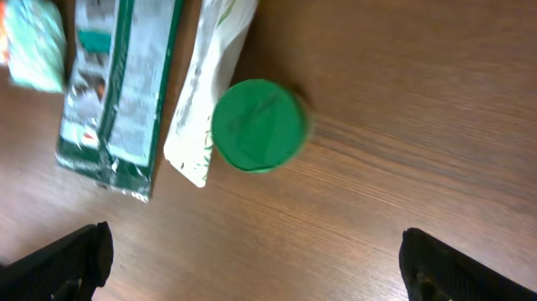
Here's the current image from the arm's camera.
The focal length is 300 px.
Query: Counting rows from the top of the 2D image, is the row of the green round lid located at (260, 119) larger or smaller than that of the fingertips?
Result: Smaller
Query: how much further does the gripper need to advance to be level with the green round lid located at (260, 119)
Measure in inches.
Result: 4.7 inches
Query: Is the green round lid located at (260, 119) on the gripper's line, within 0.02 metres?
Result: Yes
